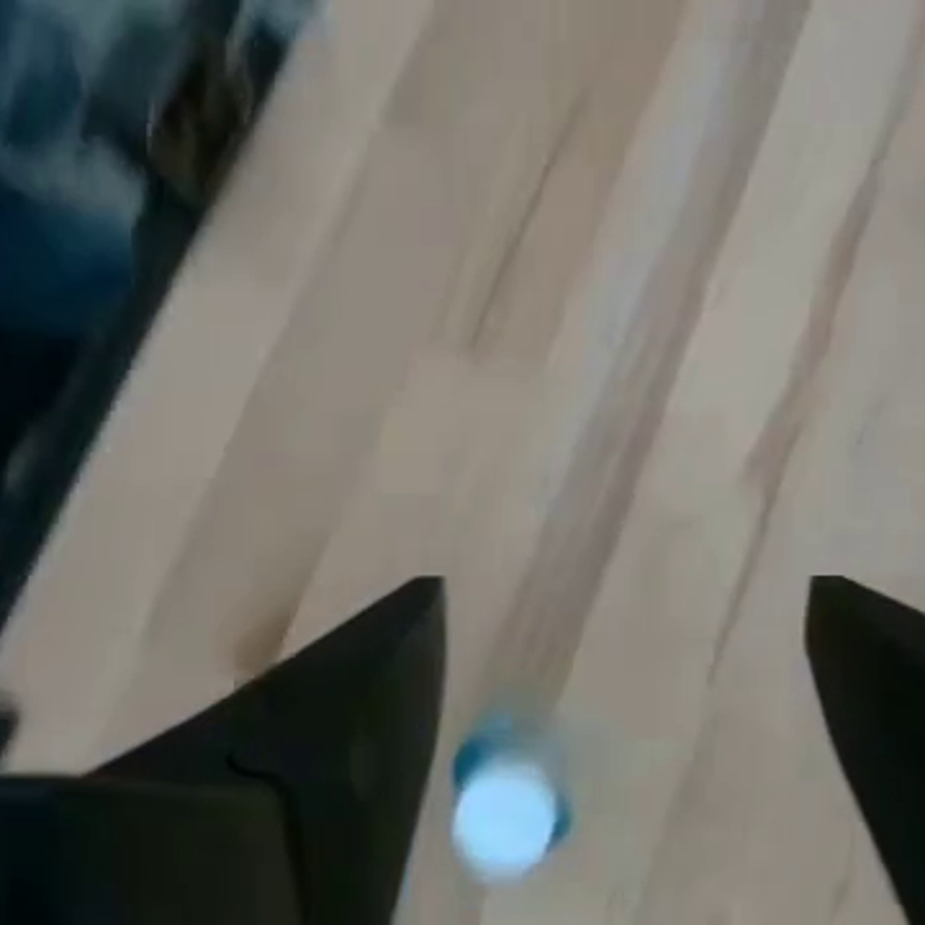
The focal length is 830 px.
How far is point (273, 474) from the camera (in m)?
0.292
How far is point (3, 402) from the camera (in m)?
0.296
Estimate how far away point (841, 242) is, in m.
0.308
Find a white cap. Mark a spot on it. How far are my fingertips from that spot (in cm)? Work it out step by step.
Where the fingertips would meet: pixel (626, 606), depth ≈ 10.9 cm
White cap: pixel (504, 820), depth ≈ 18.6 cm
Forward = object depth − fingertip depth = 18.6 − 10.9 = 7.7 cm
Right of the fingertips ≈ -2.0 cm
Down from the fingertips ≈ 6.2 cm
Total distance = √(forward² + right² + down²) = √(7.7² + (-2.0)² + 6.2²) = 10.1 cm
